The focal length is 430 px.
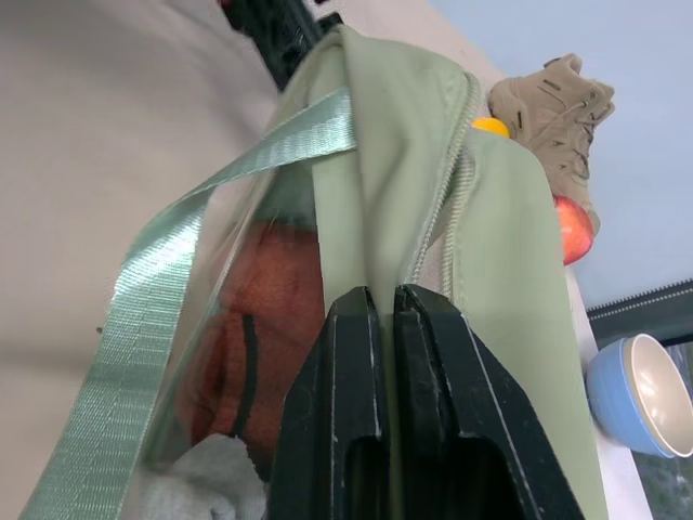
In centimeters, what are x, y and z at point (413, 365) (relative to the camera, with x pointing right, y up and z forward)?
(1.1, -1.7, 6.8)

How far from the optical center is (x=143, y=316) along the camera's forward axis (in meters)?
0.120

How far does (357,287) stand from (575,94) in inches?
22.42

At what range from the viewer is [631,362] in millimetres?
435

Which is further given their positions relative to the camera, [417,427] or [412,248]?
[412,248]

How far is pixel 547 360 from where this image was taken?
0.114 meters

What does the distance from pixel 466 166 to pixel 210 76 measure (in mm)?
234

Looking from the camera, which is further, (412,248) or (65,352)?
(65,352)

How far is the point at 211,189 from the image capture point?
0.135m

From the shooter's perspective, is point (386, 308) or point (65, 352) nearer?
point (386, 308)

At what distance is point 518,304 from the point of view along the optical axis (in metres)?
0.119

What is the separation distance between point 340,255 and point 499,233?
0.050 m

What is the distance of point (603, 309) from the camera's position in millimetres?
677

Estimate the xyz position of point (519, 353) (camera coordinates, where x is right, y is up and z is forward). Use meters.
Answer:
(0.047, -0.025, 0.114)

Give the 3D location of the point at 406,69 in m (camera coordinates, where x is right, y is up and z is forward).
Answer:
(0.020, 0.058, 0.130)

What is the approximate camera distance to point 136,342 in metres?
0.118

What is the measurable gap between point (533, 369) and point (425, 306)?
51 millimetres

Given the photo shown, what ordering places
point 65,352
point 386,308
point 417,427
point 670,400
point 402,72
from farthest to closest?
point 670,400, point 65,352, point 402,72, point 386,308, point 417,427

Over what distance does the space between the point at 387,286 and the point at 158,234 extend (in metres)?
0.077

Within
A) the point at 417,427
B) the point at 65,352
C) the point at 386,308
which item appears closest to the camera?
the point at 417,427

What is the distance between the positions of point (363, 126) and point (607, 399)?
447 mm

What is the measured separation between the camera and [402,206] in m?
0.108

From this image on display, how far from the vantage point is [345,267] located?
111 mm
